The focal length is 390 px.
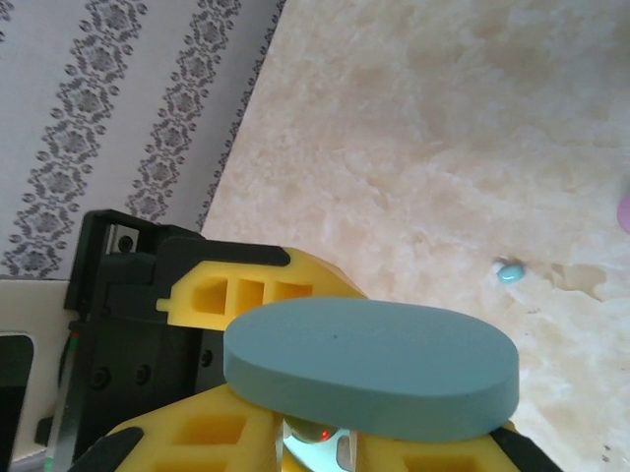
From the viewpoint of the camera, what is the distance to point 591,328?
0.31 m

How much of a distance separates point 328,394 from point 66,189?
61.2cm

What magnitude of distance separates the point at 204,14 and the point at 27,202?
1.266 feet

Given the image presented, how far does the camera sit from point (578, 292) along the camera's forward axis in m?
0.32

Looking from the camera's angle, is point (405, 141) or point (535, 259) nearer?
point (535, 259)

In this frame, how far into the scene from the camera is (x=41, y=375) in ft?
0.42

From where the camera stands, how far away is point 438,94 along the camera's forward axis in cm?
43.1

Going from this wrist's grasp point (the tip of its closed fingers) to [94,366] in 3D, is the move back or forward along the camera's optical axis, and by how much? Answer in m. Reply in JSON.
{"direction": "forward", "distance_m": 0.023}

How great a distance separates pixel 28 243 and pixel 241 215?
0.30 metres

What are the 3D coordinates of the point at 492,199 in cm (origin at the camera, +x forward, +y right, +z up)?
(37.7, 17.4, 4.0)

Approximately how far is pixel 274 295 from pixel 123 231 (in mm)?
72

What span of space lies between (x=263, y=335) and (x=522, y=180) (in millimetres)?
358

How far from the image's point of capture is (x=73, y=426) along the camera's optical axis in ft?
0.37

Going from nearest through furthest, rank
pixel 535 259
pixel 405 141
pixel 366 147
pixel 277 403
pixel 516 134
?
pixel 277 403
pixel 535 259
pixel 516 134
pixel 405 141
pixel 366 147

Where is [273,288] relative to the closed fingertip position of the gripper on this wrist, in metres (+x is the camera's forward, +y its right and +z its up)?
(0.018, -0.013, 0.021)

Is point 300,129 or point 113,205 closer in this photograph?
point 300,129

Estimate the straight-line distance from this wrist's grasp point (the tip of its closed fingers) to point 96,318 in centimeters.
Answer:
7.4

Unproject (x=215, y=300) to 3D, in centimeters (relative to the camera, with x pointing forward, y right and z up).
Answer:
(11.9, -3.1, -1.9)

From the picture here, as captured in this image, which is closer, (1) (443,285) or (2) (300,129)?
(1) (443,285)

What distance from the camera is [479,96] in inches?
15.85

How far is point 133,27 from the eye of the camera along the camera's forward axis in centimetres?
54.5

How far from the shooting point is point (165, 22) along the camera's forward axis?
573mm

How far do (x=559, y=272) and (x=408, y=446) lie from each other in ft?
1.11

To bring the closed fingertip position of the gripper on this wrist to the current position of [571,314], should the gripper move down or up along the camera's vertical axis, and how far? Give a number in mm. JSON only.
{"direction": "down", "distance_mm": 27}

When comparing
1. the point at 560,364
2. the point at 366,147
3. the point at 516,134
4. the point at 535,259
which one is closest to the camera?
the point at 560,364

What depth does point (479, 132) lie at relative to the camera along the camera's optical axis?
0.40 metres

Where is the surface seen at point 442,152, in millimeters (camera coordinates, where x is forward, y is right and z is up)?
(417, 137, 94)
